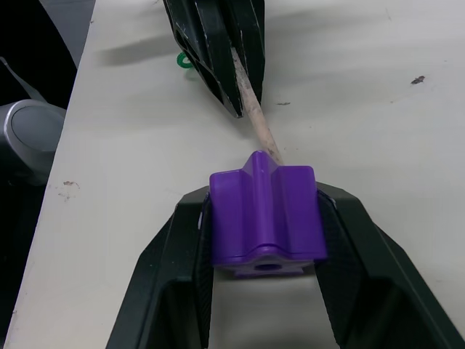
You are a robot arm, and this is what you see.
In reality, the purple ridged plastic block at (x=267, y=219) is 2.9 centimetres wide.
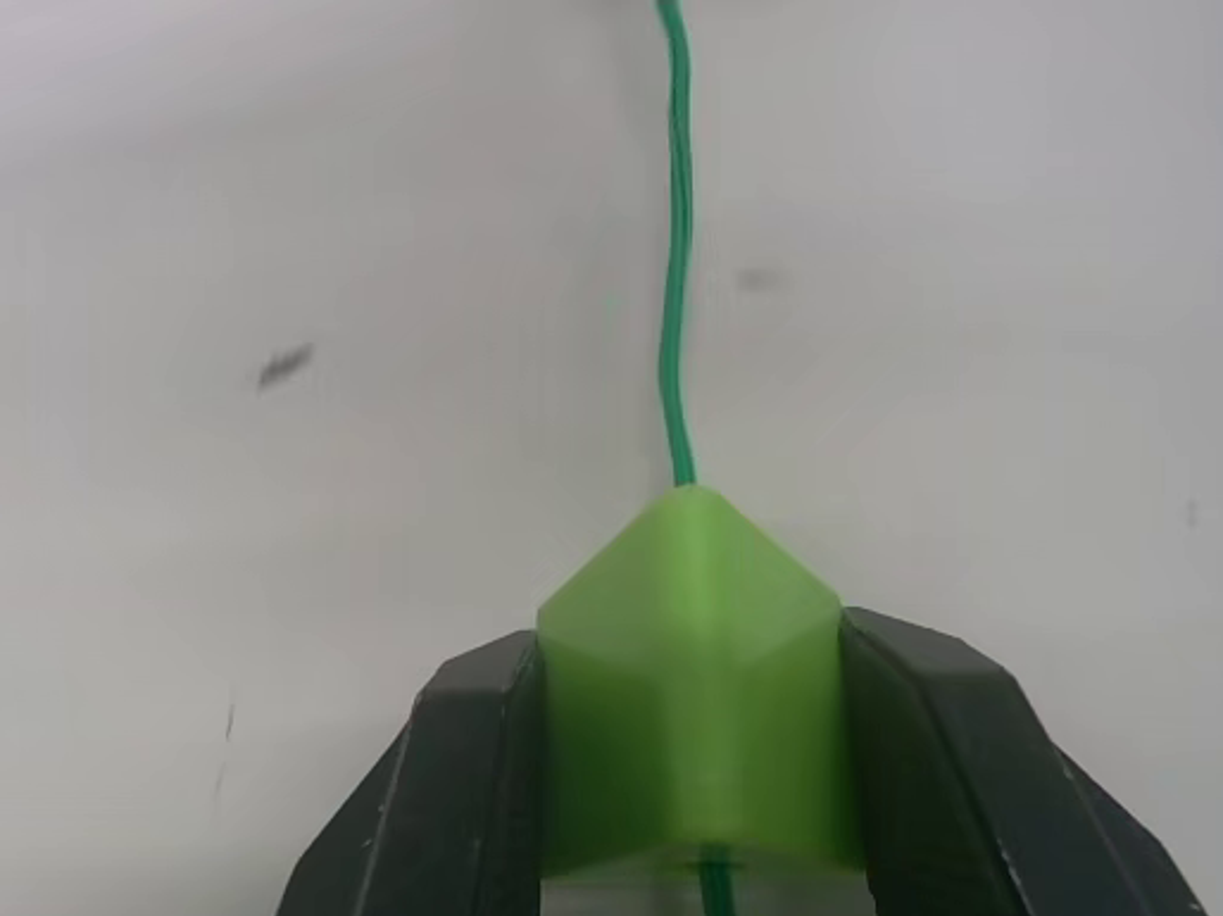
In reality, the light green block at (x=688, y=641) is 2.8 centimetres wide.
